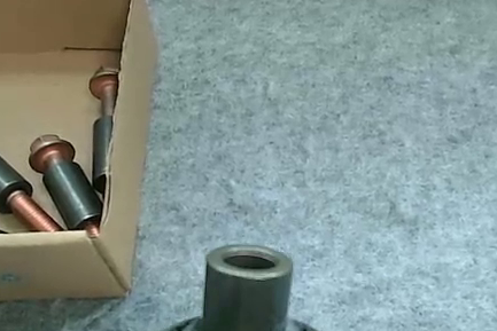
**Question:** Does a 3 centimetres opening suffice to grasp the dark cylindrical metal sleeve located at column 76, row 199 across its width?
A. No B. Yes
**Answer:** B

